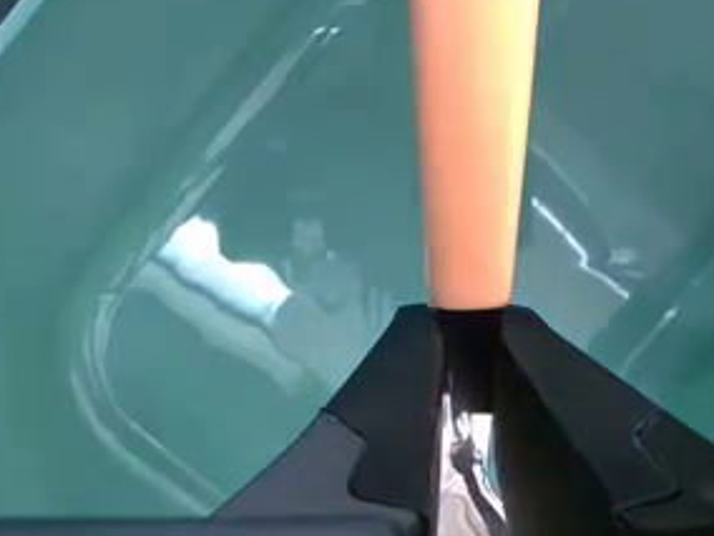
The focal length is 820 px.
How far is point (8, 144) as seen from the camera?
0.14 meters

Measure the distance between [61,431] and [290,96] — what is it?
11.3 cm

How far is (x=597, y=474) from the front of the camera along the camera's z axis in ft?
0.21

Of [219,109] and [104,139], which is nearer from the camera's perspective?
[104,139]

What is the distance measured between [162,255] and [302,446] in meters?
0.18

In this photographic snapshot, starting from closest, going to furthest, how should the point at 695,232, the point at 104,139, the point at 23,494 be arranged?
the point at 104,139, the point at 23,494, the point at 695,232

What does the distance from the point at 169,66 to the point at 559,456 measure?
0.465ft

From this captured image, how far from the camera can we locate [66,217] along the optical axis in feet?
0.65

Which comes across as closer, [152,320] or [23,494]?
[23,494]

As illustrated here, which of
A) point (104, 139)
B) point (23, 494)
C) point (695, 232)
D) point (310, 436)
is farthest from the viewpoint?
point (695, 232)

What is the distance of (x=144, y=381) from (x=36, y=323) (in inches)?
1.49

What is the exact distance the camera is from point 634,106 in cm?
23.4

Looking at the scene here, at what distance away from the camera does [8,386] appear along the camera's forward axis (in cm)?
21.7

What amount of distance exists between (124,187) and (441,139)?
0.15 meters

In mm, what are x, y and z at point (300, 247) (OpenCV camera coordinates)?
(-16, -6, 240)

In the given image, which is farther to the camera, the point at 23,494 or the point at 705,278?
the point at 705,278

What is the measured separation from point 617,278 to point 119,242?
0.14 metres

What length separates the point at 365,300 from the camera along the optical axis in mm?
242

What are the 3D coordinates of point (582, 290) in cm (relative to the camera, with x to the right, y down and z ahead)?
(6.8, 0.7, 24.3)

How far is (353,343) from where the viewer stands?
24.5 cm

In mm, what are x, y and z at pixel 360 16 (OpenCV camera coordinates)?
(1, -72, 229)

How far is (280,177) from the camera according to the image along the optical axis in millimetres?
237

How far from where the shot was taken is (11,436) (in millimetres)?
218
